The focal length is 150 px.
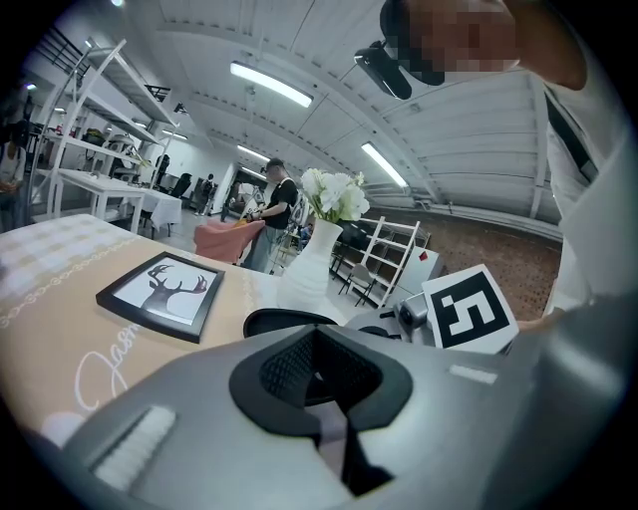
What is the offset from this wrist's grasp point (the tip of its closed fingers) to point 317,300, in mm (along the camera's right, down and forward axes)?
(-4, 41, 176)

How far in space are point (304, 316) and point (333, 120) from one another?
3.19 metres

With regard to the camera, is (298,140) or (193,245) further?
(298,140)

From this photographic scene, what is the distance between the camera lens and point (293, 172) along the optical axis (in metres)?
4.95

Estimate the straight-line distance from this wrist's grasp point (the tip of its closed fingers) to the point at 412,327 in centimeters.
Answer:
8.6

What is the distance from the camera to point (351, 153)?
307.5cm

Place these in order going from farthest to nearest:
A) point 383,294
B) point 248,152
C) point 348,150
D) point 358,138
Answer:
point 248,152 → point 383,294 → point 348,150 → point 358,138

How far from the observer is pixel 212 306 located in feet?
0.71

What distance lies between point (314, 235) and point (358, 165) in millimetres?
4001

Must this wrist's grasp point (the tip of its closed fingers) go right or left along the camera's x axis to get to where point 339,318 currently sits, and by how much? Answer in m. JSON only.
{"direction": "right", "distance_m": 0.054}

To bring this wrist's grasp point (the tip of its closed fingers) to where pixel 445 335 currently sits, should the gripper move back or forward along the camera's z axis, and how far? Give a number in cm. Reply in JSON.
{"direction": "back", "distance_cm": 2.0}

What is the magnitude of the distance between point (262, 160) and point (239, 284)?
556.8 centimetres

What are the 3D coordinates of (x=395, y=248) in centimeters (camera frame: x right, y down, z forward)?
(208.0, -9.3, 364.1)

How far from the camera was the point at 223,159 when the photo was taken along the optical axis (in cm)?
449.0

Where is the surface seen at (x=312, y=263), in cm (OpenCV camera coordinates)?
(-0.5, 2.2, 28.2)

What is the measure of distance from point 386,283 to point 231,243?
299.6 centimetres

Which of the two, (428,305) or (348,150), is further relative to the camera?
(348,150)

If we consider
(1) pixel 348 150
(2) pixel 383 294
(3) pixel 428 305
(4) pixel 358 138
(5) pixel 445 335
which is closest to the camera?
(5) pixel 445 335

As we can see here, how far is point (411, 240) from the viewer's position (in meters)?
2.78

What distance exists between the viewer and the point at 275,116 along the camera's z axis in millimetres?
2523

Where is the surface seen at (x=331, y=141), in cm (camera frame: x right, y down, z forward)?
(36.1, -246.1, 290.5)

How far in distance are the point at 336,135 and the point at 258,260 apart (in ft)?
9.42

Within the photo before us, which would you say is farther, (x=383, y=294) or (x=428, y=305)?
(x=383, y=294)

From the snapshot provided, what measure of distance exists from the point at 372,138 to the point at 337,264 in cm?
360.8

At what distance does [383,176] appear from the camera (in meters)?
3.43

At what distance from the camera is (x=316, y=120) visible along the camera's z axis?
91.97 inches

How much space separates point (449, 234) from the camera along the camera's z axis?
8.775 feet
